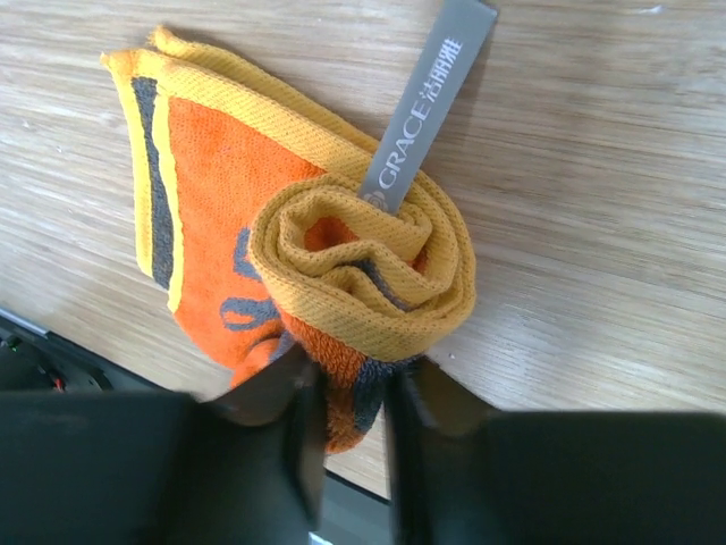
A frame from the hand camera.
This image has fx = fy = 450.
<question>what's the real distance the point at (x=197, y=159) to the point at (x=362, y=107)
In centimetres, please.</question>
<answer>6.3cm</answer>
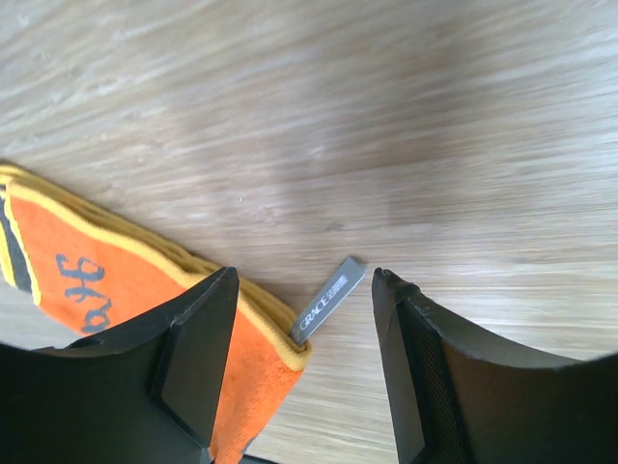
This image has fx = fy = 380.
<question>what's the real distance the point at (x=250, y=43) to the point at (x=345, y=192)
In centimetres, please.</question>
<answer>7.2cm</answer>
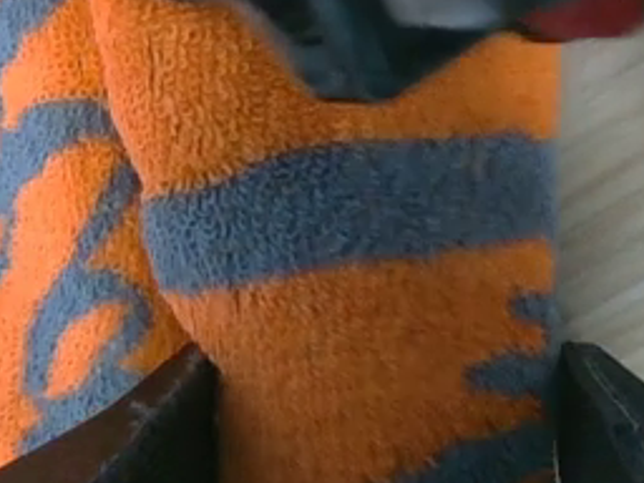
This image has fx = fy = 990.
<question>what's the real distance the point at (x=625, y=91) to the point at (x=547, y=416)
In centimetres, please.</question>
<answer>4.8cm</answer>
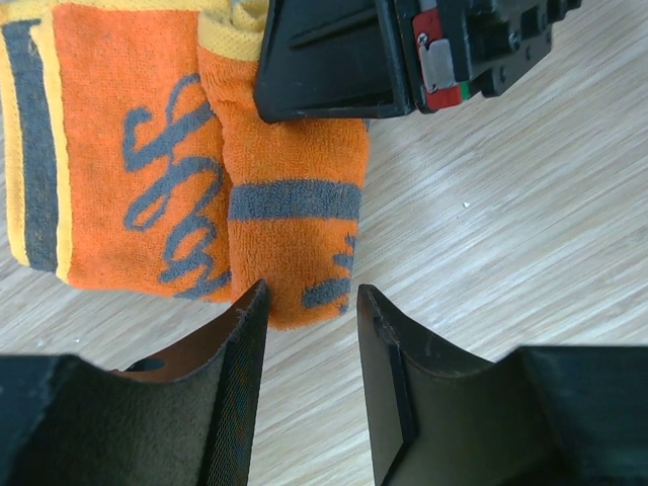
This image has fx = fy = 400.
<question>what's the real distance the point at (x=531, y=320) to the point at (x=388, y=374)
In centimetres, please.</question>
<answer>13.9cm</answer>
